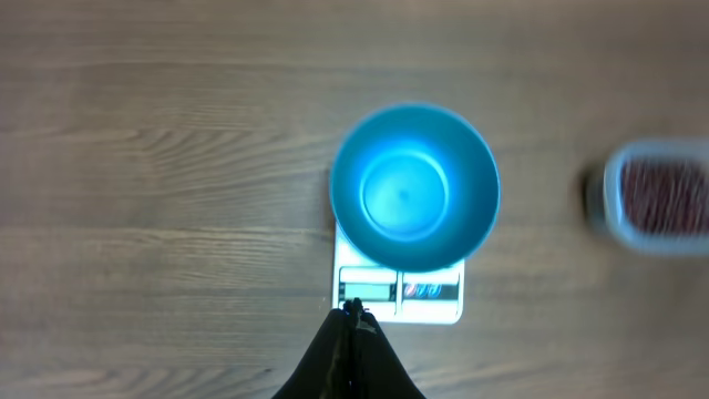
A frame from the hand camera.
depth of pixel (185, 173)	438 millimeters
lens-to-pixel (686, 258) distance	466 millimeters
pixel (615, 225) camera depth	395 millimeters
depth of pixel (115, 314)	414 millimeters
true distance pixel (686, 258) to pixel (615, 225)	169 millimeters
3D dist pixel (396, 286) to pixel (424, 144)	167 millimeters
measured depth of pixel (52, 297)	412 millimeters
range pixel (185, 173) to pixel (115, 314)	181 millimeters
